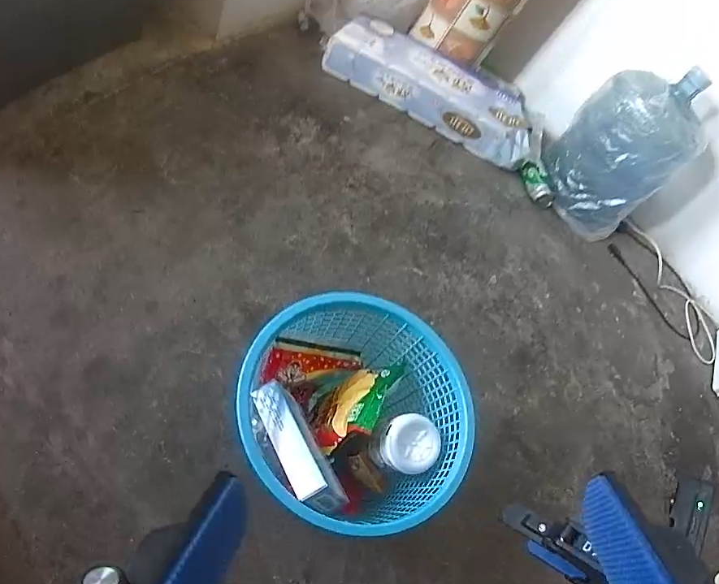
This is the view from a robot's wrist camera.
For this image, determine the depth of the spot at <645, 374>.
99.7 cm from the camera.
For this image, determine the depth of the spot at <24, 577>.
44.3 cm from the camera.
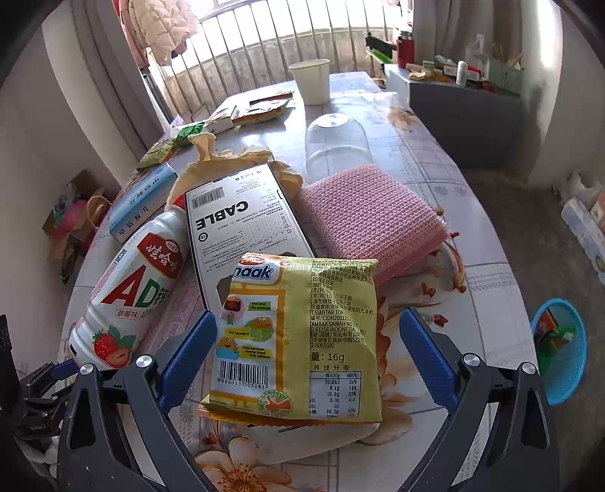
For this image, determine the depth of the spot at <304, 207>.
19.1 cm from the camera.
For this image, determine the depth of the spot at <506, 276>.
13.6 cm from the camera.
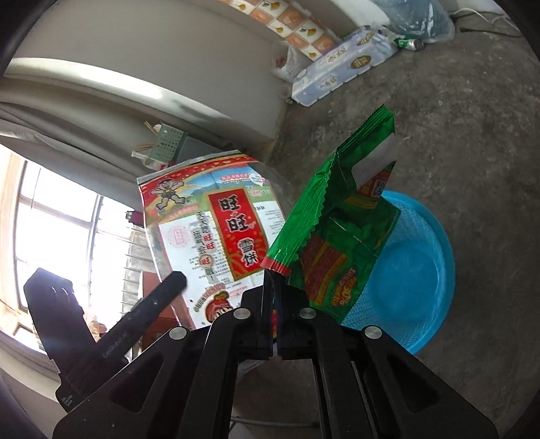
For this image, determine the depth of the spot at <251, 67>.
83.7 cm from the camera.
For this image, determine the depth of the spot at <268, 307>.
8.7 cm from the camera.
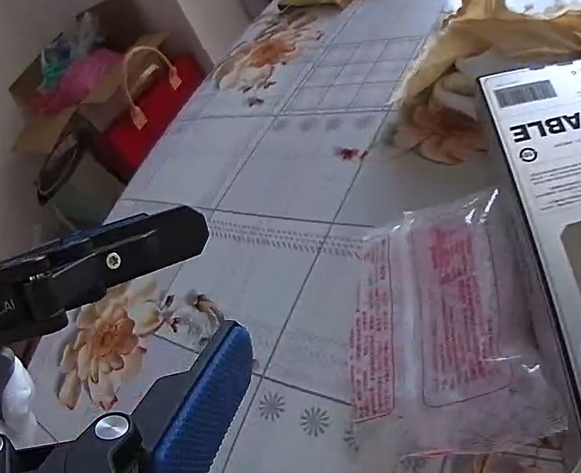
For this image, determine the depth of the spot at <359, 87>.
36.3 cm from the camera.
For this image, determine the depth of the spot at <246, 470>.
21.9 cm from the camera.
